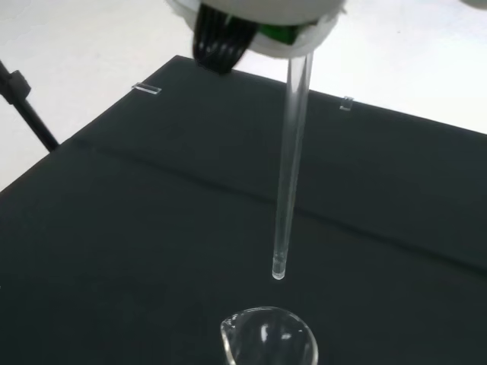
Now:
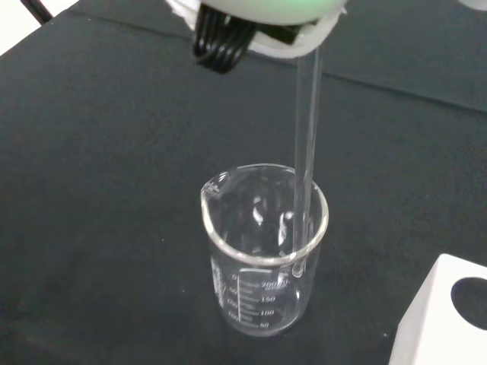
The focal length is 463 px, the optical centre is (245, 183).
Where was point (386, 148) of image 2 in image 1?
[347, 274]
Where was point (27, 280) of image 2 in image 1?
out of view
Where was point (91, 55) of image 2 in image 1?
[97, 183]
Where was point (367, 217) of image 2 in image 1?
[336, 336]
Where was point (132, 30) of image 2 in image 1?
[131, 160]
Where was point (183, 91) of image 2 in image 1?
[180, 219]
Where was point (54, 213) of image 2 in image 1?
[77, 334]
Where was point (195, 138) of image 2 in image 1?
[193, 263]
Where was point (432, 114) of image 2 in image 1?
[379, 245]
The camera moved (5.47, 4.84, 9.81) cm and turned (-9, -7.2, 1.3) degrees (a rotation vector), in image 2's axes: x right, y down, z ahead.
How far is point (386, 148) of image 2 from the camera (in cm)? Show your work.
In image 1: (347, 274)
Lens distortion: small
With the camera's turn undone = (347, 274) rotated by (9, 7.2, -1.3) degrees = (409, 199)
Shift in y = 199 - 148 = 51 px
Pixels from centre = 199 - 183 = 16 px
Depth = (focal length * move down - pixels from centre * move ahead) / shift = (463 * 4.84 - 16 * 9.81) / 51 = (2240.92 - 156.96) / 51 = 2083.96 / 51 = 40.9 cm
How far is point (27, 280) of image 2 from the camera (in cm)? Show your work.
In image 1: out of view, so can't triangulate
Depth ~ 33.2 cm
